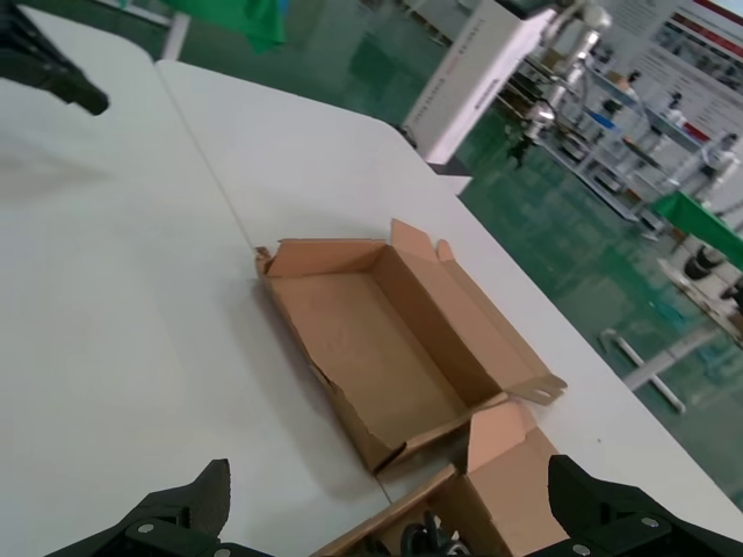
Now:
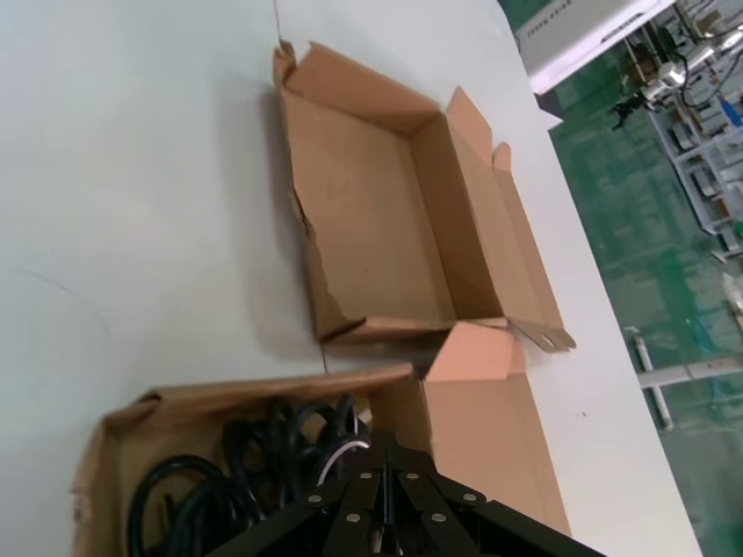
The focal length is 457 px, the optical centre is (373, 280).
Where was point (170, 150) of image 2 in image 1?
[205, 367]
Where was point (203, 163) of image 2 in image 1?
[232, 366]
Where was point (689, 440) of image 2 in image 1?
[704, 411]
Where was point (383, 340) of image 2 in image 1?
[419, 451]
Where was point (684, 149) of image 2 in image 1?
[579, 159]
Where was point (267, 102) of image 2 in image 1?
[258, 293]
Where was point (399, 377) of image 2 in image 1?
[447, 478]
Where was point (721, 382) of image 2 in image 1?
[706, 347]
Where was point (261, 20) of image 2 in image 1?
[227, 229]
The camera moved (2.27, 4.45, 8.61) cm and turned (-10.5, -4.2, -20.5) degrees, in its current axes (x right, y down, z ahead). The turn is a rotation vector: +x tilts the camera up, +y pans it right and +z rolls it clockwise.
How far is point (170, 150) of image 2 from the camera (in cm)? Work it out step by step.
Same point in image 1: (205, 367)
Lens distortion: small
With the camera's turn undone = (205, 367) rotated by (10.5, 4.2, 20.5) degrees = (238, 227)
Parallax in y = 227 − 150 = 77 px
Pixels from centre = 227 − 280 = -53 px
Depth = (focal length × move down − pixels from centre × move ahead) / parallax = (457 × 4.45 − (-53) × 8.61) / 77 = (2033.65 − (-456.33)) / 77 = 2489.98 / 77 = 32.3 cm
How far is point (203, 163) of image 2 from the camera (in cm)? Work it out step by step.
Same point in image 1: (232, 366)
Lens distortion: small
With the camera's turn undone = (232, 366) rotated by (10.5, 4.2, 20.5) degrees = (262, 235)
Parallax in y = 235 − 163 = 72 px
Pixels from centre = 235 − 280 = -45 px
Depth = (focal length × move down − pixels from centre × move ahead) / parallax = (457 × 4.45 − (-45) × 8.61) / 72 = (2033.65 − (-387.45)) / 72 = 2421.1 / 72 = 33.6 cm
